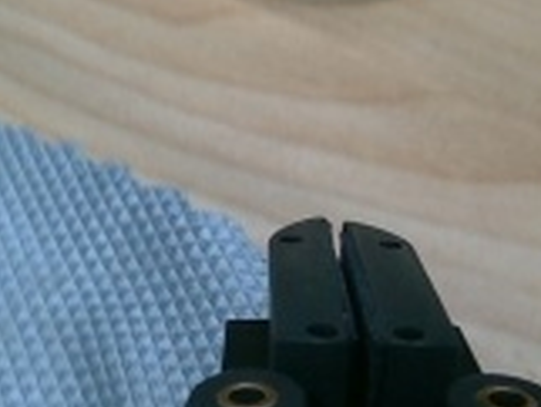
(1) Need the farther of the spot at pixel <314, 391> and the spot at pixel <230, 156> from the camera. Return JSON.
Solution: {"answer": "spot at pixel <230, 156>"}
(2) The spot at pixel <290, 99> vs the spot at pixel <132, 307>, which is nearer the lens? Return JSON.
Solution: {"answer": "spot at pixel <132, 307>"}
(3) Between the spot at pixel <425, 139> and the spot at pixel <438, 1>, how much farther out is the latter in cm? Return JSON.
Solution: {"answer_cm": 3}
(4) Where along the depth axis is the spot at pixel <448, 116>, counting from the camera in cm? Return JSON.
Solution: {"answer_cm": 16}
